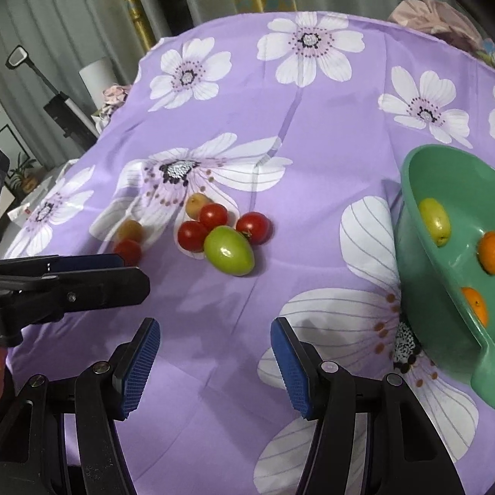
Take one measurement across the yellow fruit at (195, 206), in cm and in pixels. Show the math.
Real size: about 2.6 cm
Edges: (188, 215), (204, 195)
Apparent size = sqrt((204 - 188)^2 + (215 - 195)^2) = 26 px
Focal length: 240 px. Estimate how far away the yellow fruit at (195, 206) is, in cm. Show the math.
Depth = focal length * real size / apparent size = 240 * 2.6 / 26 = 24.0 cm
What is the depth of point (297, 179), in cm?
20.0
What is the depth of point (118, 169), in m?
0.357
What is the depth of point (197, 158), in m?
0.289
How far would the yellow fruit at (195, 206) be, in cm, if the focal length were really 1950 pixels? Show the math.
Depth = focal length * real size / apparent size = 1950 * 2.6 / 26 = 195.0 cm
